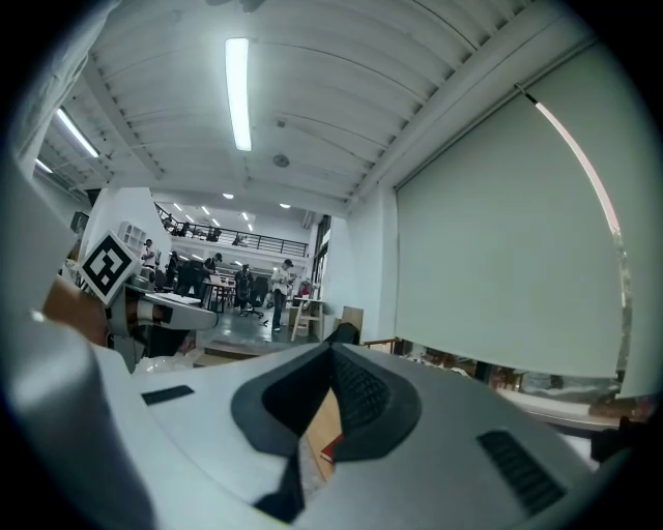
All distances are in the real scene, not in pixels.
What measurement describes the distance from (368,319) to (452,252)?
3.614 ft

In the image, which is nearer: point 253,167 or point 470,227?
point 470,227

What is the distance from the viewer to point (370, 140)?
1548 millimetres

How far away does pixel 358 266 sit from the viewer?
7.085 feet

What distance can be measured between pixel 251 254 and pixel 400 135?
409.2 centimetres

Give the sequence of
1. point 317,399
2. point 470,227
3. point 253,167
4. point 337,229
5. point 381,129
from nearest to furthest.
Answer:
point 317,399 < point 470,227 < point 381,129 < point 253,167 < point 337,229

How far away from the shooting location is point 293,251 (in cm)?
416.4

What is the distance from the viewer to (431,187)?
1314 millimetres

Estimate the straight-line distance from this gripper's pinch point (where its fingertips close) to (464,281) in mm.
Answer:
1235

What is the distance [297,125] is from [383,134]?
0.989 m

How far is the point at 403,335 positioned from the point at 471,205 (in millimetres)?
1296

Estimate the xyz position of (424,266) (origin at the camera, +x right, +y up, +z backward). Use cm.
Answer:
(81.0, -1.0, -131.8)

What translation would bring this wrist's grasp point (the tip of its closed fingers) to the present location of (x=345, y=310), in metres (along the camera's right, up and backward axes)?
(0.157, -0.636, -2.245)

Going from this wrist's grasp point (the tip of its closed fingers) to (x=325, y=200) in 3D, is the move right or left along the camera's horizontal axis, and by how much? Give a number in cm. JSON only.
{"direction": "left", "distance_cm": 17.7}

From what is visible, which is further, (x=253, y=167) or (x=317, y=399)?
(x=253, y=167)

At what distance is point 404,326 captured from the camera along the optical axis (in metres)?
1.416

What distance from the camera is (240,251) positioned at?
3838mm

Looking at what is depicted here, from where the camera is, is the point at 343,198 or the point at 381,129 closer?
the point at 381,129

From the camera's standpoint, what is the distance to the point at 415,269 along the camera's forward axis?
1.416m

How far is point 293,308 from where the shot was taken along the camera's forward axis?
10.104 ft

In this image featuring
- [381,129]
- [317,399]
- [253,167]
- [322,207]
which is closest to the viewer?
[317,399]

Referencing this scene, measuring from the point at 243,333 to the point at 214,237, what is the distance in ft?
9.620

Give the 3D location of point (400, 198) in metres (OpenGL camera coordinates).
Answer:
(0.811, 0.846, -1.789)

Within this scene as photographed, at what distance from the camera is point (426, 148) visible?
49.78 inches

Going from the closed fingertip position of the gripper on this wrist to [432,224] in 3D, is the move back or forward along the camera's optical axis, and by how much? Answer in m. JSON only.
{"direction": "forward", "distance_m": 1.173}

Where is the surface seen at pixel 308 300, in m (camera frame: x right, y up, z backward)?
(-0.459, -0.588, -2.541)

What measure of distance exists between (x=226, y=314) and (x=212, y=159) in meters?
3.367
